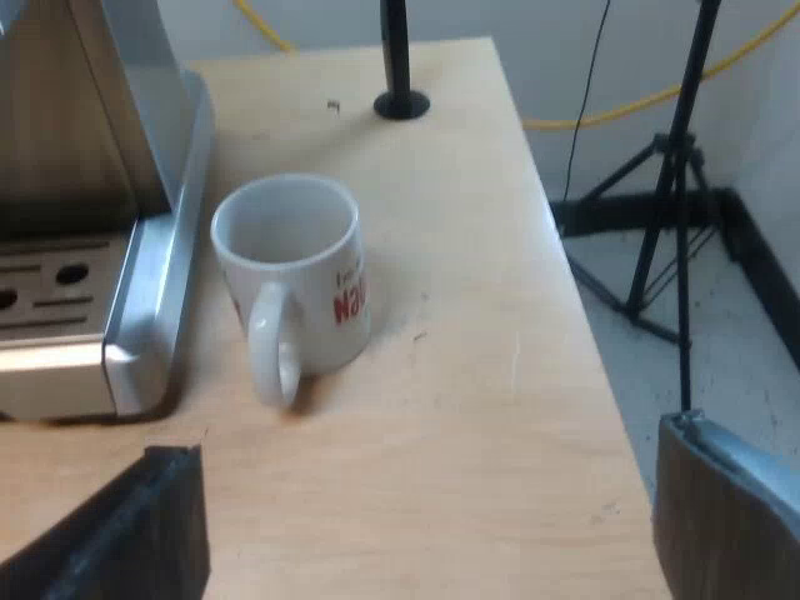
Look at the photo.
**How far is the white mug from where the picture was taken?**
Roughly 47.4 centimeters.

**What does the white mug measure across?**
I'd estimate 7.6 centimeters.

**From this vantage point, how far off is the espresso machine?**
Approximately 45.0 centimeters.

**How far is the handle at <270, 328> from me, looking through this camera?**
Depth: 39.0 centimeters.

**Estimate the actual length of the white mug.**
12.1 centimeters, roughly.

